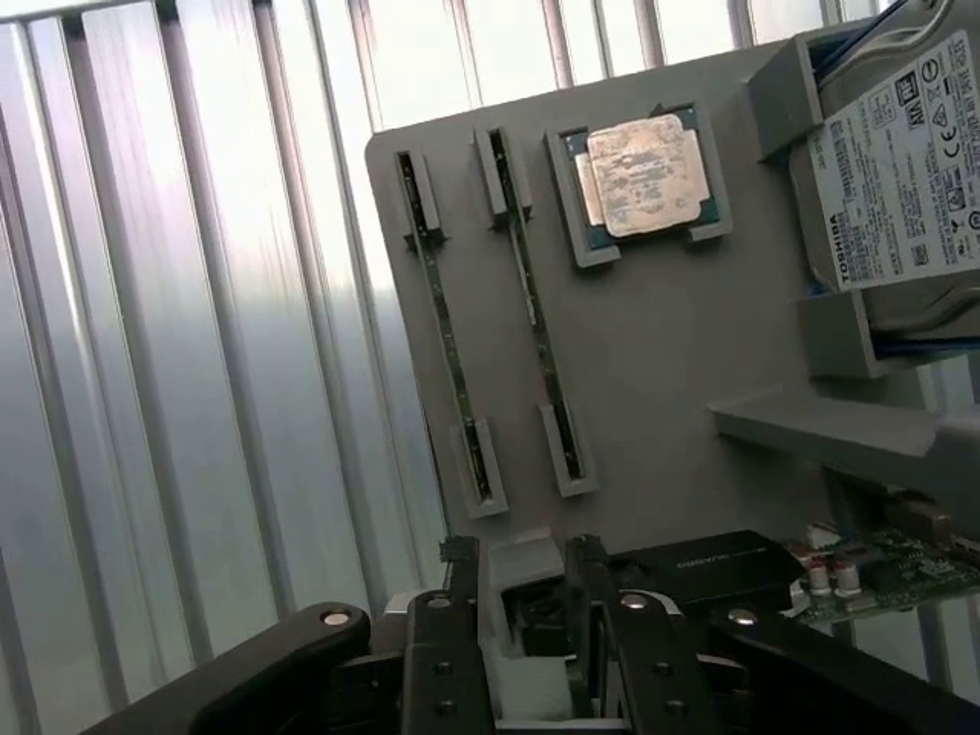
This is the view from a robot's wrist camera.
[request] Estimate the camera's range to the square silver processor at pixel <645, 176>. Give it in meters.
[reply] 0.235m
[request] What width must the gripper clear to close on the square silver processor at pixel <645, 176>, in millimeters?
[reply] 49mm
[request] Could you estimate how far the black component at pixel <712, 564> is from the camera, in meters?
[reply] 0.201m
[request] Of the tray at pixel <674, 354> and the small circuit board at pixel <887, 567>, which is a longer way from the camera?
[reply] the tray
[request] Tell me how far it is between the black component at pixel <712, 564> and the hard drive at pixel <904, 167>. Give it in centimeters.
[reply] 13.9cm
